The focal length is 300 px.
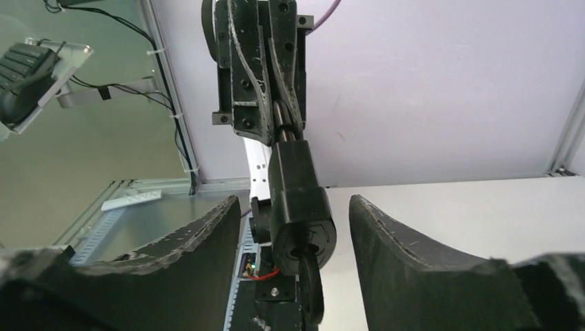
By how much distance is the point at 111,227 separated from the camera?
2.361 feet

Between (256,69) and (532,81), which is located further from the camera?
(532,81)

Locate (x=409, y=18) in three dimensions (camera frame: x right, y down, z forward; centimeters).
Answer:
(25.2, -32.3, 64.8)

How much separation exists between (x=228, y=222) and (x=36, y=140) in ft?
4.755

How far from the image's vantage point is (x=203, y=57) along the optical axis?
0.687 metres

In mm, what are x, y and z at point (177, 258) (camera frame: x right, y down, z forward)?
(-30, 23, 75)

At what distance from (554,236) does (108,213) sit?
1025 millimetres

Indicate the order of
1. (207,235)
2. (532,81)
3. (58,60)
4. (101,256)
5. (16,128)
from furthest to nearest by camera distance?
(532,81) > (101,256) > (58,60) > (16,128) > (207,235)

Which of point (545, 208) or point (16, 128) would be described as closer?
point (16, 128)

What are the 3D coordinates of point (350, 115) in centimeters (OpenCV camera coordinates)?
(14.4, -13.0, 76.5)

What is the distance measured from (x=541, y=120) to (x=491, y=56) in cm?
24.2

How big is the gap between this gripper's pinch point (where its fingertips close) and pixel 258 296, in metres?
0.433

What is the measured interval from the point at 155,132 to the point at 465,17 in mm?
969

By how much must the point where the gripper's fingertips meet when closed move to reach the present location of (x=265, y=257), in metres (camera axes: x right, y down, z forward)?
(-0.055, 0.160, 0.427)

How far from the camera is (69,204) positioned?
1278 millimetres

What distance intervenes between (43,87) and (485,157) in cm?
100.1

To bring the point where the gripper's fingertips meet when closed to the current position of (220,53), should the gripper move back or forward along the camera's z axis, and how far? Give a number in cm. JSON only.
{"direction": "forward", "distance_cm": 7.5}

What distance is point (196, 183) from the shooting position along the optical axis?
832 mm

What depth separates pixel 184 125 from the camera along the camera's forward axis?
2.497 ft

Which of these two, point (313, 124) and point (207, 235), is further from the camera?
point (313, 124)

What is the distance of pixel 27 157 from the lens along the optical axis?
46.97 inches

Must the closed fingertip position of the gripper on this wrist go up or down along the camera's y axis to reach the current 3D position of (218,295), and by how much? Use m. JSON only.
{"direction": "down", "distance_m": 0.027}

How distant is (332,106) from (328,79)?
70 millimetres

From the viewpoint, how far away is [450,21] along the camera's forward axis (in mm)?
649

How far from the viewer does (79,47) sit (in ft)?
1.619

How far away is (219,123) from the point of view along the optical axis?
23.9 cm

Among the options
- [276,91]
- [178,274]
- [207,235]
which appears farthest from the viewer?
[276,91]
